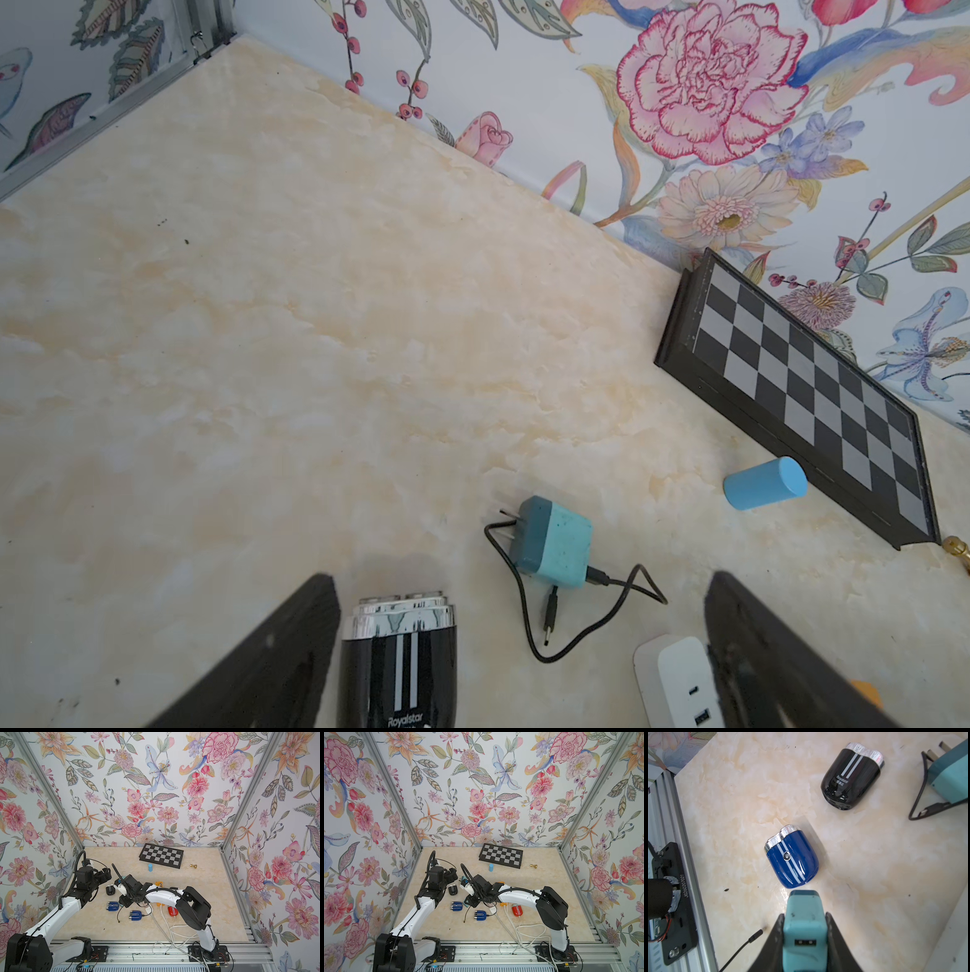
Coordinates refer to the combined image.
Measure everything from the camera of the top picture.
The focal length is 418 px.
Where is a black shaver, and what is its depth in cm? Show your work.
Position in the image: (395, 669)
Edges: (343, 666), (457, 666)
Span in pixels = 457 - 343 = 114 px
Actual span ≈ 5.3 cm
Distance from the camera = focal length * actual span / span in pixels = 418 * 5.3 / 114 = 19.4 cm
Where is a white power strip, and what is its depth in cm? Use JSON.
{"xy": [675, 681], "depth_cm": 25.3}
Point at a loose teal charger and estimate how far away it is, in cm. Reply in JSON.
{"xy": [553, 542], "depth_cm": 25.6}
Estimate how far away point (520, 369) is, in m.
0.341
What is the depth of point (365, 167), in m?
0.374
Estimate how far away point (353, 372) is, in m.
0.285
